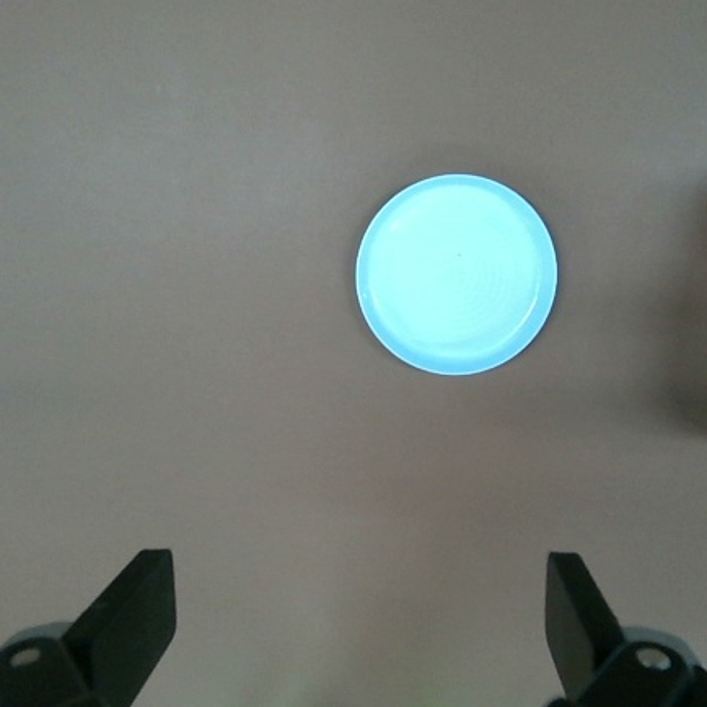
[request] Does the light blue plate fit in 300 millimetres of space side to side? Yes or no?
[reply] Yes.
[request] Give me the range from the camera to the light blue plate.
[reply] 594 millimetres.
